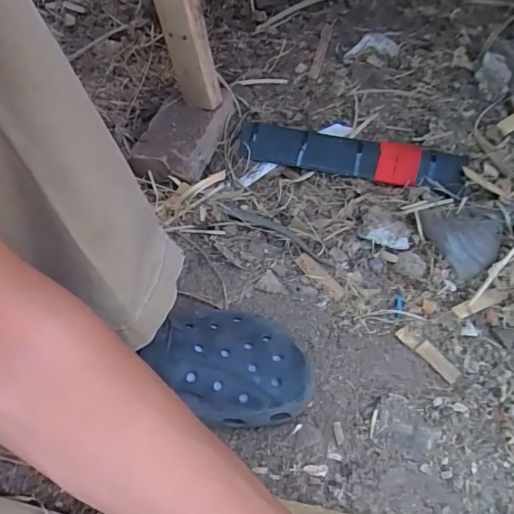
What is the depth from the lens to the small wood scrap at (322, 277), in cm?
51.1
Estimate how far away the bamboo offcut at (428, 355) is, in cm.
45.8
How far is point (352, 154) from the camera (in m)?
0.581
